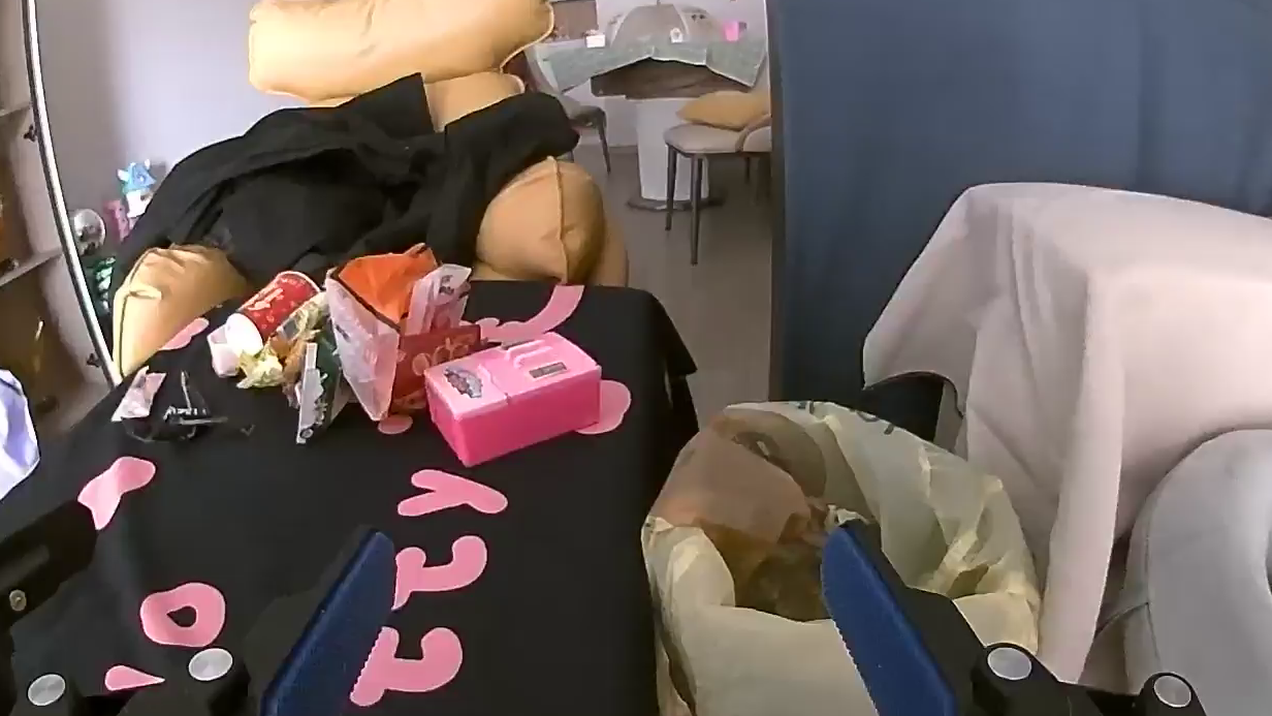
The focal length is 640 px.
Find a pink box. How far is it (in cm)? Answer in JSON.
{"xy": [501, 401], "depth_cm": 41.0}
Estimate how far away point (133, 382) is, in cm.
49.9
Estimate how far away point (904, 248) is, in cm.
53.0
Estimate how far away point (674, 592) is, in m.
0.284
